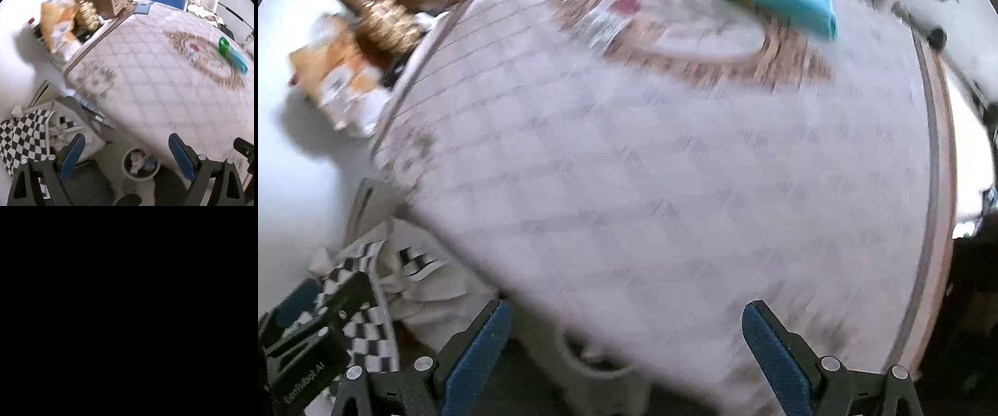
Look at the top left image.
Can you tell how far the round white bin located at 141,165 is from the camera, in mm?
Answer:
around 614 mm
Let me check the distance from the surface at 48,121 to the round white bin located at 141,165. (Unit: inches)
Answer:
around 22.4 in
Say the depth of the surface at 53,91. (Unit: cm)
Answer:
around 57.1 cm
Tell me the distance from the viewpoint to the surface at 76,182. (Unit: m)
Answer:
around 0.507 m
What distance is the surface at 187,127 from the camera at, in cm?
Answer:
around 22.1 cm
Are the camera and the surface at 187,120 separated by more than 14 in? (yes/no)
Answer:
no
